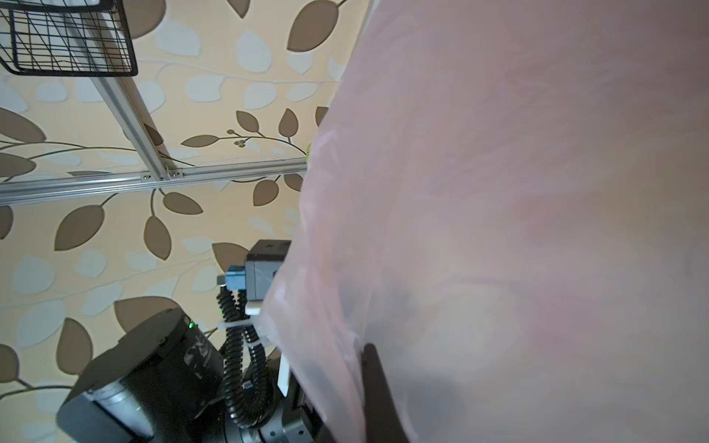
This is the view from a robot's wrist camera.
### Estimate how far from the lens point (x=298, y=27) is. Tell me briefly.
Looking through the camera, point (x=298, y=27) is about 44.4 cm away.

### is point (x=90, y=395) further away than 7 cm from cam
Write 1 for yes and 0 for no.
1

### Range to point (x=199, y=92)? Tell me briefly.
Looking through the camera, point (x=199, y=92) is about 49.2 cm away.

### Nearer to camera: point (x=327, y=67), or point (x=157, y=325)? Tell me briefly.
For point (x=327, y=67) versus point (x=157, y=325), closer to the camera is point (x=157, y=325).

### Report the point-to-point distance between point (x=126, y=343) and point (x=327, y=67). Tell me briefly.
The estimated distance from point (x=327, y=67) to point (x=126, y=343) is 54.5 cm.

